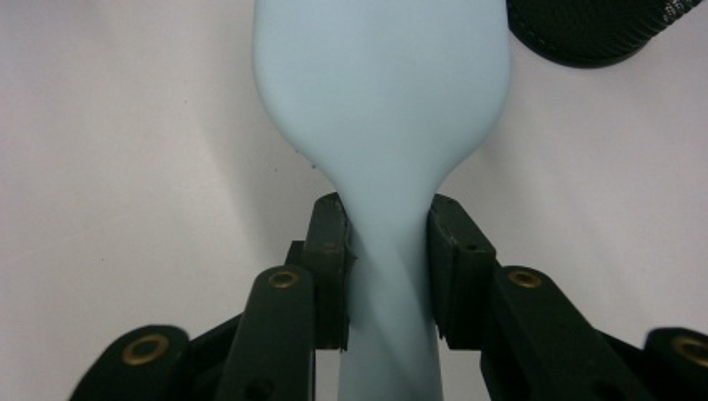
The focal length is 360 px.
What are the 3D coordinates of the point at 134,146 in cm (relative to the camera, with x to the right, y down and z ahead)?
(-9.2, -2.3, 15.2)

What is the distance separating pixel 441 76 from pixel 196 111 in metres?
0.118

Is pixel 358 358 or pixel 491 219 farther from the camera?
pixel 491 219

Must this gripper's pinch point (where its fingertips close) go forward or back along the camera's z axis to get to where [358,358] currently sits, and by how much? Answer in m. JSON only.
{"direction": "back", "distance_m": 0.029}

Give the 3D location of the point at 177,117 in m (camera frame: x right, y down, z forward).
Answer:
(-0.075, -0.035, 0.155)

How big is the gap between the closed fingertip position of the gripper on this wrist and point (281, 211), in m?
0.054

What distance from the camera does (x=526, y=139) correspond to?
6.33 inches

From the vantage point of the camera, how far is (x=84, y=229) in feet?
0.474

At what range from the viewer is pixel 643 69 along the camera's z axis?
0.559ft

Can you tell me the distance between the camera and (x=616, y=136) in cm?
16.3

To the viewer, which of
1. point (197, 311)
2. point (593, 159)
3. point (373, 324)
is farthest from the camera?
point (593, 159)

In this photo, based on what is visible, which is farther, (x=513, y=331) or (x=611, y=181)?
(x=611, y=181)

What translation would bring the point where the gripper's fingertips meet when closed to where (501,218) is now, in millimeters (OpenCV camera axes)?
(54, 1, 41)

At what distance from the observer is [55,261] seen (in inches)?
5.57

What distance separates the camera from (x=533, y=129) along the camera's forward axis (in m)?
0.162

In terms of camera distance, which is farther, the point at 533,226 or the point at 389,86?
the point at 533,226

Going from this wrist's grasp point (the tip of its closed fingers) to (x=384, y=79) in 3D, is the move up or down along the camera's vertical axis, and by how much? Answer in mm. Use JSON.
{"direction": "up", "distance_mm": 32}

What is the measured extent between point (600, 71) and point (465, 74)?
133mm

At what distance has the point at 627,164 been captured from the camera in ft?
0.527

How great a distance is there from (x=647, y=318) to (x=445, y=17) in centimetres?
15.1

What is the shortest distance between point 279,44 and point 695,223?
0.188m

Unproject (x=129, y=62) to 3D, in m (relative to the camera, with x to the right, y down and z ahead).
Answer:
(-0.099, -0.061, 0.159)

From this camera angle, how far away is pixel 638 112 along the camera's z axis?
0.545ft

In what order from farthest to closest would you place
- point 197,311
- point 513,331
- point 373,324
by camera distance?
point 197,311 > point 373,324 > point 513,331

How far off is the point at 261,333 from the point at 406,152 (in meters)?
0.046

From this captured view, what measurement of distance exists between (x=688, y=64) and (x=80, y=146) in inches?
10.94

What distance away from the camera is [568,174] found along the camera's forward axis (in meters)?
0.159
